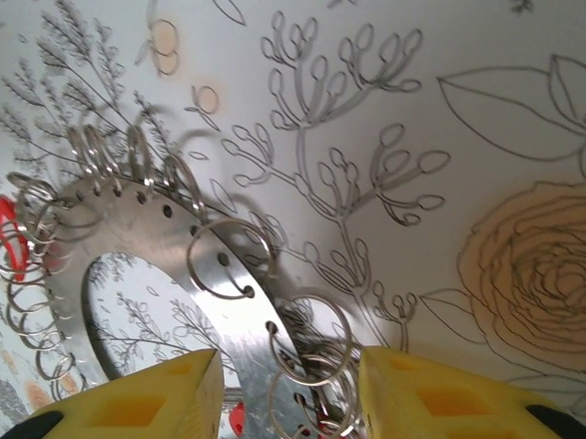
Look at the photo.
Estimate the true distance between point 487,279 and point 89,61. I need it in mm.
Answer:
126 millimeters
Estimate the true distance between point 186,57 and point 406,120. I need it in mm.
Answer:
59 millimeters
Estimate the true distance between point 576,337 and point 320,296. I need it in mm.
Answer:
54 millimeters
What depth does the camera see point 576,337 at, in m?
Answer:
0.075 meters
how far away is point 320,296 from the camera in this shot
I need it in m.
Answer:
0.102 meters
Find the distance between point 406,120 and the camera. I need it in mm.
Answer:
77 millimeters
